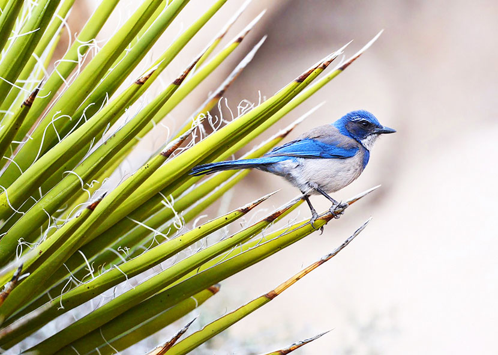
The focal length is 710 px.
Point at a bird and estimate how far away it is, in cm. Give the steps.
Position in the image: (318, 158)
Opposite edges: (190, 173), (393, 131)
Size in pixels = √((393 - 190)² + (173 - 131)²) = 207 px
Real size ≈ 27.0 cm
Distance = focal length · real size / size in pixels = 710 · 27.0 / 207 = 92.6 cm
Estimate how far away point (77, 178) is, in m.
0.701
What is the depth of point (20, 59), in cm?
69.2
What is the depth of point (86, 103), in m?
0.764
